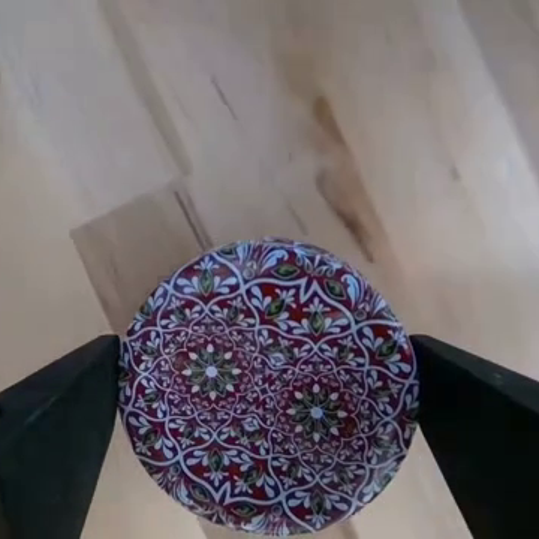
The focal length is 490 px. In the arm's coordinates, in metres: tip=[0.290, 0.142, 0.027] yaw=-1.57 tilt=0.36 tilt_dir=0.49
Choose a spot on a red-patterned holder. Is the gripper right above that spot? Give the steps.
Red-patterned holder: at (265, 373)
Spot straight below the gripper: (272, 356)
Error right in the picture ~ 0.000 m
Error up in the picture ~ -0.001 m
Picture right, in the arm's axes = (cos(yaw), sin(yaw)) = (cos(-1.57), sin(-1.57)) = (0.001, -1.000)
Picture up, in the arm's axes = (-sin(yaw), cos(yaw)) = (1.000, 0.001)
Move = error right * picture right + error up * picture up = 0.000 * (0.001, -1.000) + (-0.001) * (1.000, 0.001) = (-0.001, 0.000) m
Goal = tip + move = (0.290, 0.142) + (-0.001, 0.000) = (0.289, 0.142) m
Length of the move = sqrt((-0.001)**2 + 0.000**2) = 0.001 m
Lined up (within 0.02 m)? 0.001 < 0.02, so yes
